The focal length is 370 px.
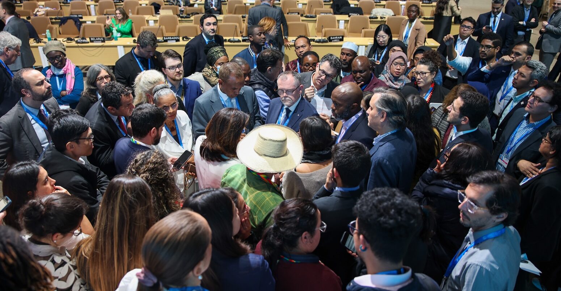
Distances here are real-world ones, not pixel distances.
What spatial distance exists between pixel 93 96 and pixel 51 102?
0.39 m

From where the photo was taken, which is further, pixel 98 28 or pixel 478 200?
pixel 98 28

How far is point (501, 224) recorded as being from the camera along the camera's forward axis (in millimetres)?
1900

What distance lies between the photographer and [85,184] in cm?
250

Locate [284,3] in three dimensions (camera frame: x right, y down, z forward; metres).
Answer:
(0.11, -3.86, 9.98)

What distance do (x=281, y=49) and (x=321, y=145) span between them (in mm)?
4772

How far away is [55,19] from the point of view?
872 cm

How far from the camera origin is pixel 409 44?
6.46 metres

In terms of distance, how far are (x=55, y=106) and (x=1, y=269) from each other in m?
2.79

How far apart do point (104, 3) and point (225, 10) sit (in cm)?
320

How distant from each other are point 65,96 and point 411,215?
441cm

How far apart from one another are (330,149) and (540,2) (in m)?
10.3

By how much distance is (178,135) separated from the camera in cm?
336

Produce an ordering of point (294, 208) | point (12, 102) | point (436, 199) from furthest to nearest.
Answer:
point (12, 102)
point (436, 199)
point (294, 208)

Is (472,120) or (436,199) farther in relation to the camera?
(472,120)

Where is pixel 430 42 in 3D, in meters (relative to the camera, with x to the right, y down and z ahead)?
(2.96, -2.05, 7.29)

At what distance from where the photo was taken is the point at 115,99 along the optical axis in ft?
10.3

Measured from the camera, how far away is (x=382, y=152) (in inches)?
104

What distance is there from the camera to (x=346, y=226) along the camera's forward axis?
2.07 metres

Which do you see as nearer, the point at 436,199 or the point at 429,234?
the point at 429,234

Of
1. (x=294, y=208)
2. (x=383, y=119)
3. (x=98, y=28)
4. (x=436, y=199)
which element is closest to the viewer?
(x=294, y=208)

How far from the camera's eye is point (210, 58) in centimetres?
461

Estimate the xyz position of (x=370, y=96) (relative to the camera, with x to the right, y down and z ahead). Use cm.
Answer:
(82, -45, 333)
